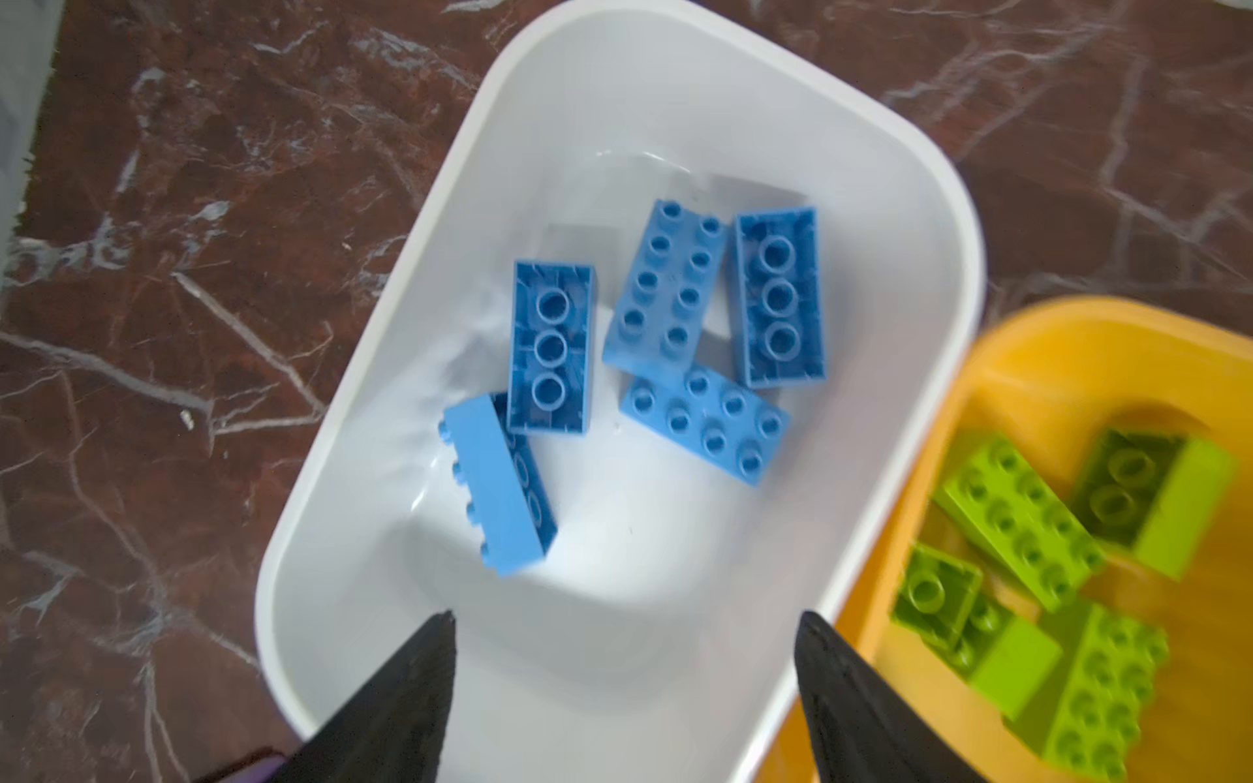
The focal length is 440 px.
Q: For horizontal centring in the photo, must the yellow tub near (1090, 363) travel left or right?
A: Left
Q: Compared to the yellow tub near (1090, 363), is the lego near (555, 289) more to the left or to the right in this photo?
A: Left
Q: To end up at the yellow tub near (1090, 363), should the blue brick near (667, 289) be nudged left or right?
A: Right
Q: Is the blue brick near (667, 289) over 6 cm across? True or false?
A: False
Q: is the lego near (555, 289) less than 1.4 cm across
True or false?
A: False
